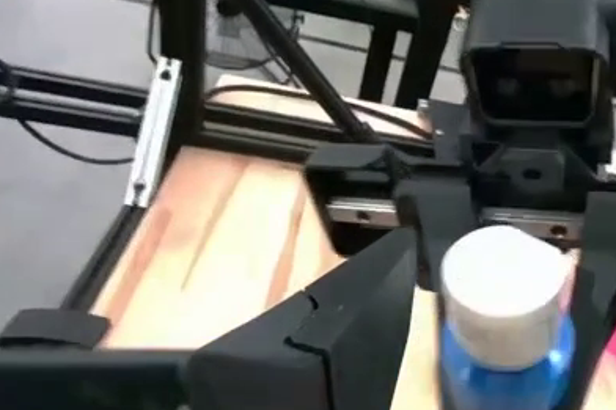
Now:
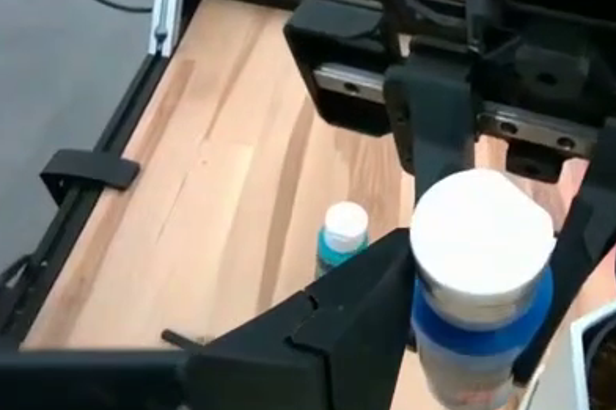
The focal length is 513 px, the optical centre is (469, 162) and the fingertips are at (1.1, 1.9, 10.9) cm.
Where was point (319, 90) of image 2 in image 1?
[332, 223]
